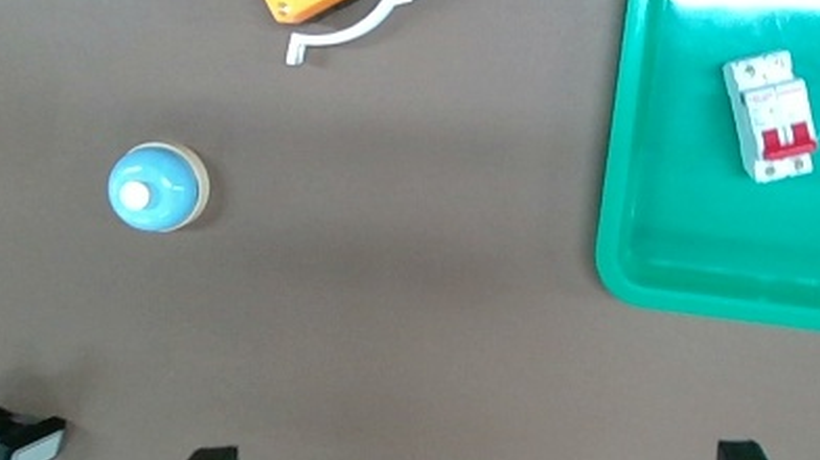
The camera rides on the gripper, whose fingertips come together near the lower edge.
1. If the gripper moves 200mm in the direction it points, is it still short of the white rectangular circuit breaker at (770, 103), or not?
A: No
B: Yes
B
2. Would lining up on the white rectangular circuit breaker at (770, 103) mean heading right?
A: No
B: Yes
B
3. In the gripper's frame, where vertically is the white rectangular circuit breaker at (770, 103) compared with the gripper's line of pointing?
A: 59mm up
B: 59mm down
A
